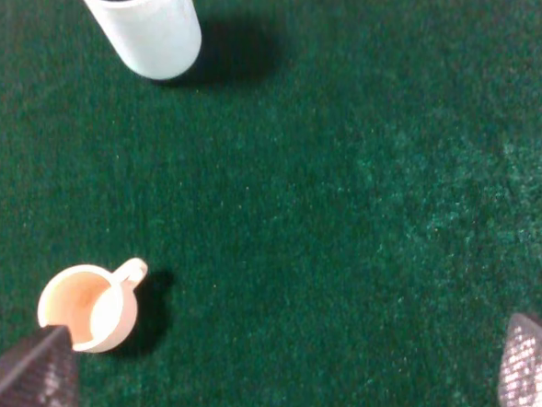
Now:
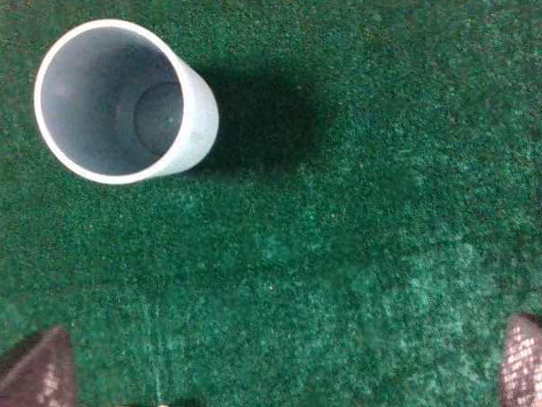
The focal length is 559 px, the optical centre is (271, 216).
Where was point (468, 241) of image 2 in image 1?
[401, 129]
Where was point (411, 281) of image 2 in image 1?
[357, 162]
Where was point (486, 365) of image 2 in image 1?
[427, 227]
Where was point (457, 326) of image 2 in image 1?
[399, 196]
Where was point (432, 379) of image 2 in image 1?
[381, 242]
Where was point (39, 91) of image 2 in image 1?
out of view
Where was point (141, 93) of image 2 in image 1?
hidden
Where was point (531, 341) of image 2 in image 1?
on the gripper
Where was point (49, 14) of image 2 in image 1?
out of view
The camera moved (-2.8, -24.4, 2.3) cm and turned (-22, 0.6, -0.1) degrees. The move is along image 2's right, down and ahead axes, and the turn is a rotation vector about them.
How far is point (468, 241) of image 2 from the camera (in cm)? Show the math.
Match in image 1: (401, 129)
Lens distortion: small
Without the rotation = (401, 129) rotated by (22, -0.6, 0.1) degrees = (414, -117)
Parallax in y = -117 − 241 = -358 px
Pixels from centre = -117 − 216 = -333 px
Depth = (focal length × move down − pixels from centre × move ahead) / parallax = (559 × (-24.4) − (-333) × 2.3) / (-358) = (-13639.6 − (-765.9)) / (-358) = -12873.7 / (-358) = 36.0 cm
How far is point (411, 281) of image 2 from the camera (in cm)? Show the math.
Match in image 1: (357, 162)
Lens distortion: small
Without the rotation = (357, 162) rotated by (22, -0.6, 0.1) degrees = (361, -75)
Parallax in y = -75 − 281 = -356 px
Pixels from centre = -75 − 216 = -291 px
Depth = (focal length × move down − pixels from centre × move ahead) / parallax = (559 × (-24.4) − (-291) × 2.3) / (-356) = (-13639.6 − (-669.3)) / (-356) = -12970.3 / (-356) = 36.4 cm
